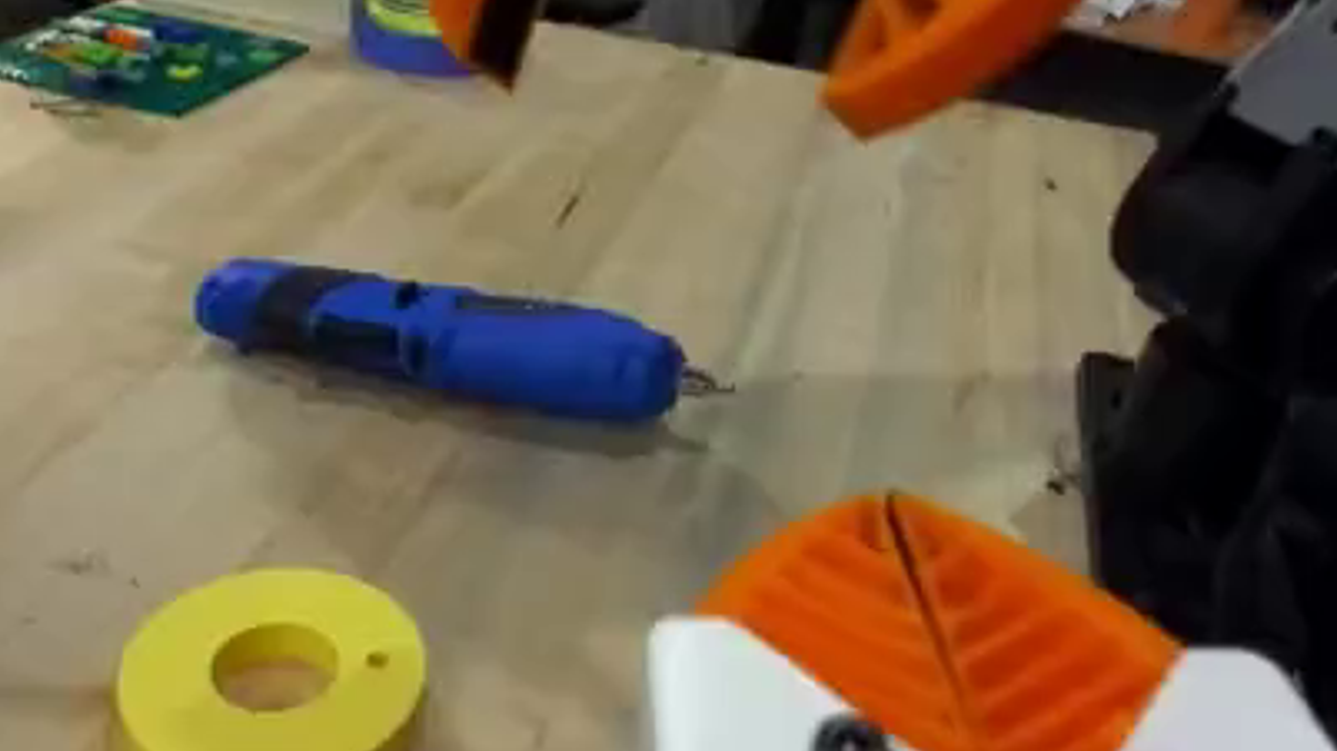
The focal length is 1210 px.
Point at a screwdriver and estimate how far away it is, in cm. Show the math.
Location: (437, 343)
Endpoints: (193, 298), (692, 381)
Apparent size = √((692 - 193)² + (381 - 298)²) = 506 px
True size ≈ 21.2 cm
Depth = focal length × true size / apparent size = 1210 × 21.2 / 506 = 50.7 cm
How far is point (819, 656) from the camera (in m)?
0.123
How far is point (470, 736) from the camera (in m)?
0.362
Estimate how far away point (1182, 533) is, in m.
0.449
